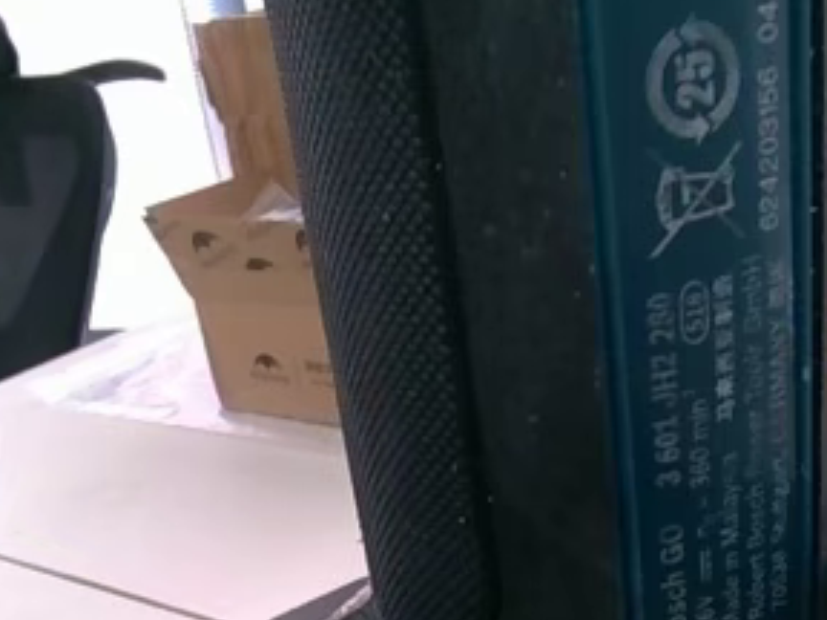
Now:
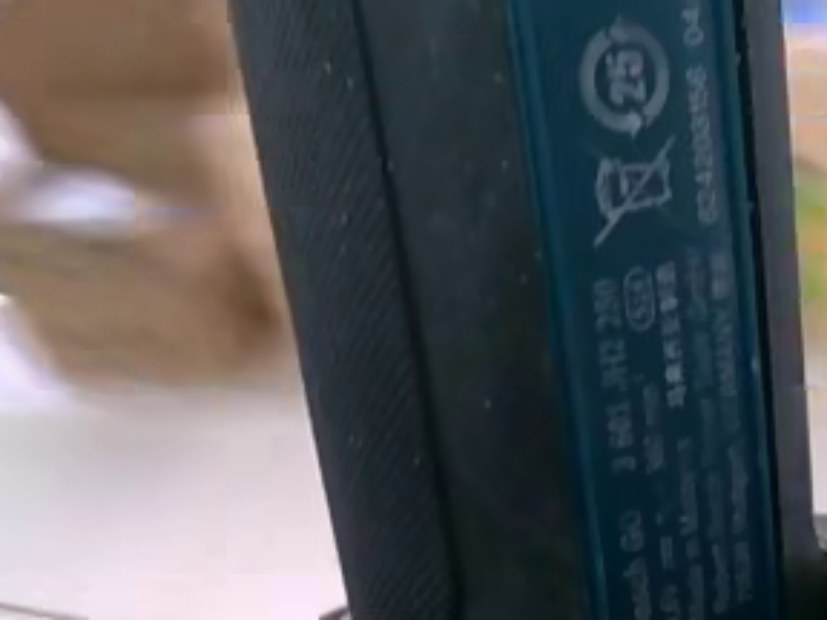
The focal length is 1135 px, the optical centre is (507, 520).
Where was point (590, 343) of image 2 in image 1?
moved
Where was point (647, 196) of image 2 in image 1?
moved
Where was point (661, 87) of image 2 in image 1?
moved
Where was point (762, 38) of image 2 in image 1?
on the gripper
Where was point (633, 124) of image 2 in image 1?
moved
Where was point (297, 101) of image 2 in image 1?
on the gripper
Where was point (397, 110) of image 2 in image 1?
on the gripper
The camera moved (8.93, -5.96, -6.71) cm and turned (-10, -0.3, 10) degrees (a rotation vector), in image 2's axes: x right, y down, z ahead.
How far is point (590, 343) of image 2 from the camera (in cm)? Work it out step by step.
In image 1: it moved, so can't triangulate
Estimated depth ≈ 6.4 cm
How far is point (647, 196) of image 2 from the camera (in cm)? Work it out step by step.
In image 1: it moved, so can't triangulate
Estimated depth ≈ 6.3 cm
